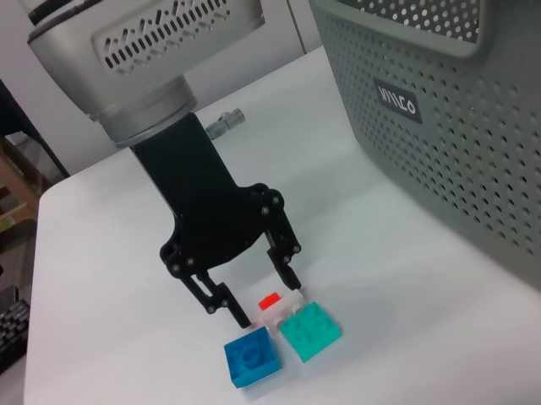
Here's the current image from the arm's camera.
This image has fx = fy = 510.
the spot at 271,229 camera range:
34cm
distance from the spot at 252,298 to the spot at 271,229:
8cm
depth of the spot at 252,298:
40cm
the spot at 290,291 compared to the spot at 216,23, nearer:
The spot at 216,23
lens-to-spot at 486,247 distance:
33cm
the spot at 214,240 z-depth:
32cm
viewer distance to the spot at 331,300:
36cm
